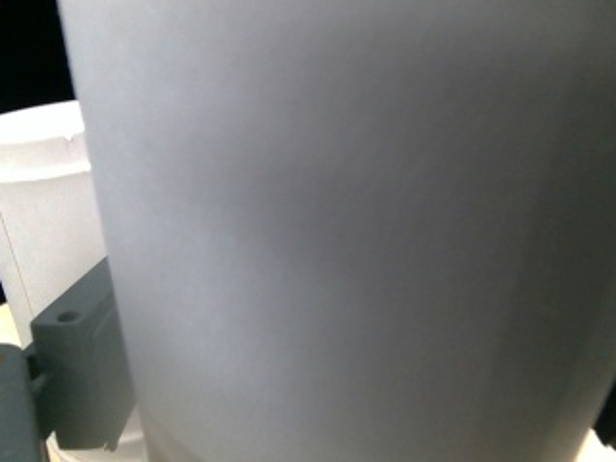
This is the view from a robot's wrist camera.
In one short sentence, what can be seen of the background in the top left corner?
The background in the top left corner is plain black, with no detail visible.

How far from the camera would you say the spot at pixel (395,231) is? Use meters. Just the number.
0.044

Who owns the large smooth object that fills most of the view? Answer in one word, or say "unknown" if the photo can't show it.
Unknown

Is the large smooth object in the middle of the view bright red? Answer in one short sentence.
No, the large smooth object is grey, not bright red.

